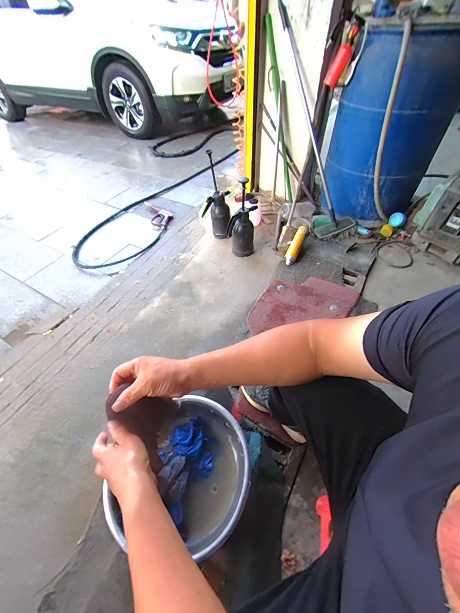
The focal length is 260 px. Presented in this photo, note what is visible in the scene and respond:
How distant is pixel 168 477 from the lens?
0.758 metres

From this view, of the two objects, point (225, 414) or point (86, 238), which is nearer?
point (225, 414)

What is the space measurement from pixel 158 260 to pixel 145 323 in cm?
53.5

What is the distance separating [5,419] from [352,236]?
1.914m

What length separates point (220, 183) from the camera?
2450mm

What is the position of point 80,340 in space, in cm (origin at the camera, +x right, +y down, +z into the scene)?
(-71.3, 16.3, 123.6)

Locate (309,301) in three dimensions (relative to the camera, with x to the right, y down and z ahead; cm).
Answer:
(39.1, -2.2, 126.6)

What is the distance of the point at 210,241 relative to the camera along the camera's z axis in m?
1.685

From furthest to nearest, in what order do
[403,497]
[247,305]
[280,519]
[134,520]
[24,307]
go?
[24,307]
[247,305]
[280,519]
[134,520]
[403,497]

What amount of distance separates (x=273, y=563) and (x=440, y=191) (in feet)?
4.945

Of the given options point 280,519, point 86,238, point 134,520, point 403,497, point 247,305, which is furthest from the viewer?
point 86,238

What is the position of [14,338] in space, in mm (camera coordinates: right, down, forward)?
(-1104, 164, 1323)

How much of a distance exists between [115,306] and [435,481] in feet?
4.650

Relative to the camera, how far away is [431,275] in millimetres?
1322

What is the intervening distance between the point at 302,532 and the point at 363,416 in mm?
512

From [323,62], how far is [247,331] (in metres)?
1.436

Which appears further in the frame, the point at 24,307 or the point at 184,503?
the point at 24,307

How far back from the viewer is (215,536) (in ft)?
2.119

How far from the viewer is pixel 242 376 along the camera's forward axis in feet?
1.453

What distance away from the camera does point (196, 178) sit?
2.387 metres

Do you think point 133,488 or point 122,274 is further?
point 122,274

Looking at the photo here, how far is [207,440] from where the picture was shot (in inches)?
34.14

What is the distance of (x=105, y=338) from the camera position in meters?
1.208
